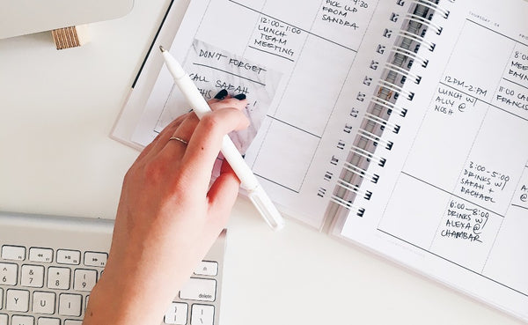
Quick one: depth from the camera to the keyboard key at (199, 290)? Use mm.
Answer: Approximately 657 mm.
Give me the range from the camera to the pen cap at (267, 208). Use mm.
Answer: Approximately 658 mm.
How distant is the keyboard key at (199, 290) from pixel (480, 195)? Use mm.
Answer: Approximately 210 mm.
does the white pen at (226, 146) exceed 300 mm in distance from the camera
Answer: Yes.
